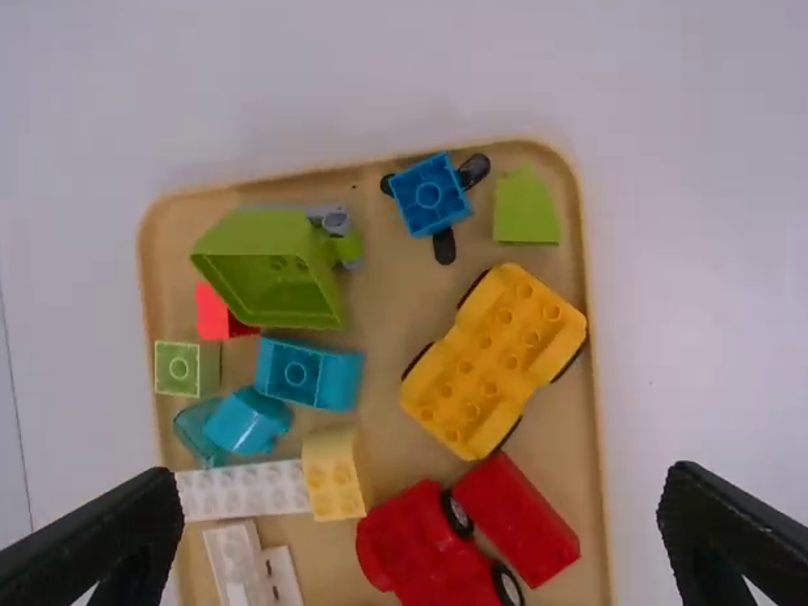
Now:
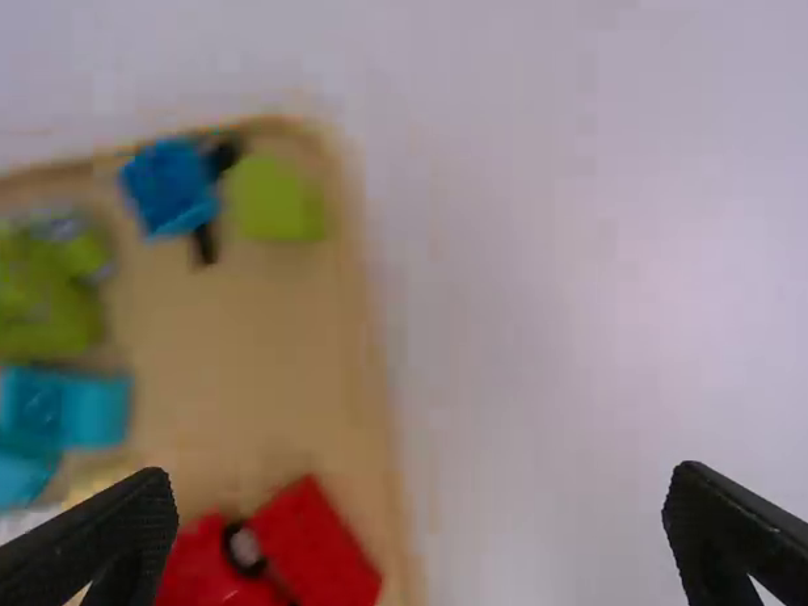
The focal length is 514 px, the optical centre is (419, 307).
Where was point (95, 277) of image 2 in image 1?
[350, 265]
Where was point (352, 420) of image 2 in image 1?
[565, 407]
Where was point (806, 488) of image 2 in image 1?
out of view
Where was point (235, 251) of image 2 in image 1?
[474, 251]
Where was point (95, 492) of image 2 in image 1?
[319, 452]
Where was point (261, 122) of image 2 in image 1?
[513, 144]
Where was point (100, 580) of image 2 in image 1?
on the gripper
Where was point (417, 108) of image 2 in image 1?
[652, 139]
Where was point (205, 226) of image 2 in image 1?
[450, 229]
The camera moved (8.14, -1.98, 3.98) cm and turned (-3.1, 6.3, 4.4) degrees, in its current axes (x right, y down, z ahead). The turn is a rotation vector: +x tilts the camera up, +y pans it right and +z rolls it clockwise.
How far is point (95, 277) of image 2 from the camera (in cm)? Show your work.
Same point in image 1: (350, 265)
Lens distortion: small
With the camera's turn undone = (350, 265) rotated by (3.1, -6.3, -4.4) degrees = (287, 243)
Parallax in x = 287 - 95 = 192 px
Pixels from centre = 287 - 419 = -132 px
Depth = (focal length * move right - pixels from centre * move ahead) / parallax = (514 * 8.14 - (-132) * 3.98) / 192 = (4183.96 - (-525.36)) / 192 = 4709.32 / 192 = 24.5 cm
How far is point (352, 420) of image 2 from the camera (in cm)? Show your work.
Same point in image 1: (565, 407)
Lens distortion: small
With the camera's turn undone = (565, 407) rotated by (3.1, -6.3, -4.4) degrees = (511, 367)
Parallax in x = 511 - 352 = 159 px
Pixels from centre = 511 - 419 = 92 px
Depth = (focal length * move right - pixels from centre * move ahead) / parallax = (514 * 8.14 - 92 * 3.98) / 159 = (4183.96 - 366.16) / 159 = 3817.8 / 159 = 24.0 cm
